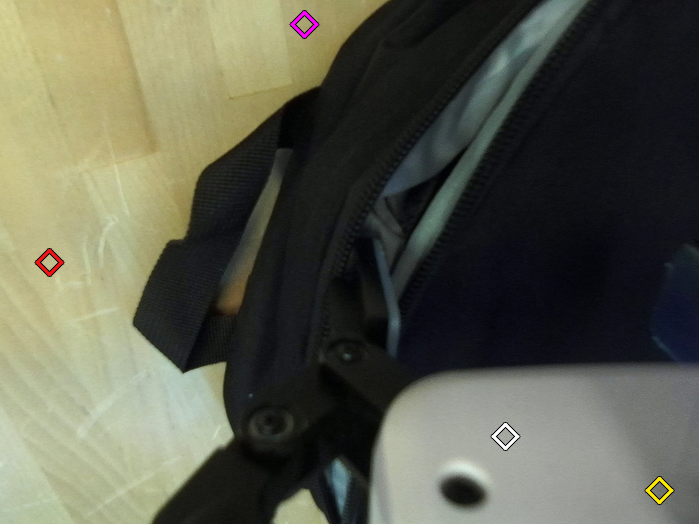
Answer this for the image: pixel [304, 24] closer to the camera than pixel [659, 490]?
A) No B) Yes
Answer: A
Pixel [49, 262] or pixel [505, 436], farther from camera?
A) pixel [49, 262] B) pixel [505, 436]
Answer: A
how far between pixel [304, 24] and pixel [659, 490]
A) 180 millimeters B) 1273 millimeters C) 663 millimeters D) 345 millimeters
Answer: A
